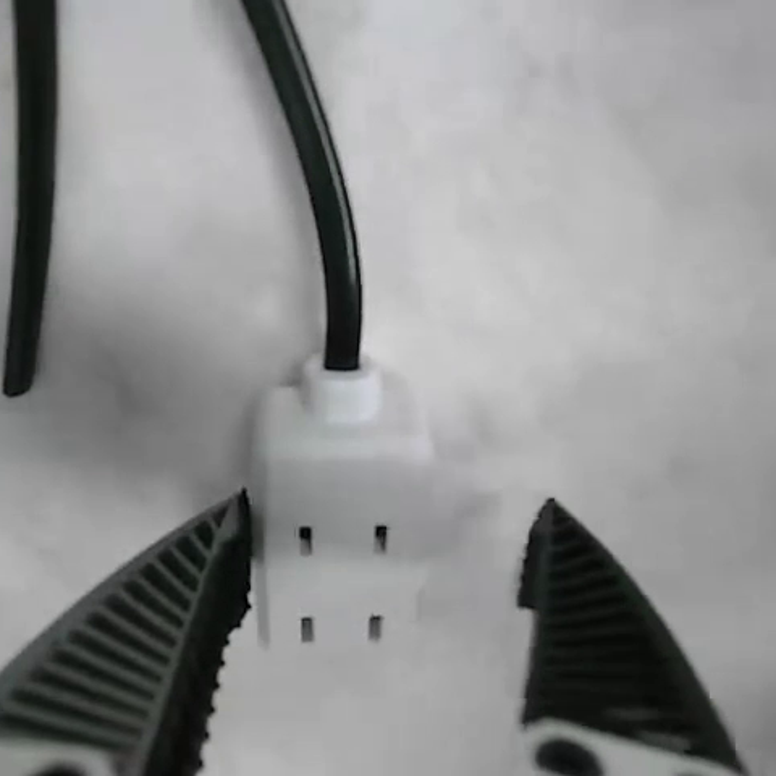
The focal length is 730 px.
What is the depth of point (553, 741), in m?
0.07
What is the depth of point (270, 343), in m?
0.12
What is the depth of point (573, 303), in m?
0.12
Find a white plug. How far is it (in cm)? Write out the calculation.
Position in the image: (340, 489)
Edges: (253, 505), (434, 499)
Span in the image = sqrt((434 - 253)^2 + (505 - 499)^2) = 181 px
Physical span ≈ 2.9 cm
Distance = focal length * physical span / span in the image = 730 * 2.9 / 181 = 11.7 cm
